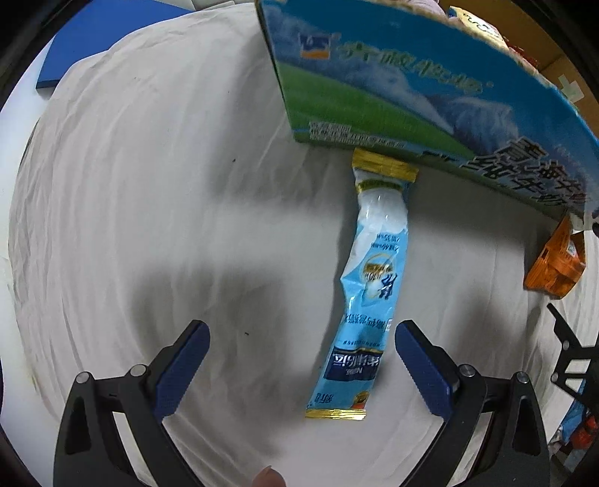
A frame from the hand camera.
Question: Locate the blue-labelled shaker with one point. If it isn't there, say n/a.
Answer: n/a

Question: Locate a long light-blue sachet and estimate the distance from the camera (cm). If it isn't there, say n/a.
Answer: <369, 284>, 12.8 centimeters

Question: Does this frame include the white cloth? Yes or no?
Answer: yes

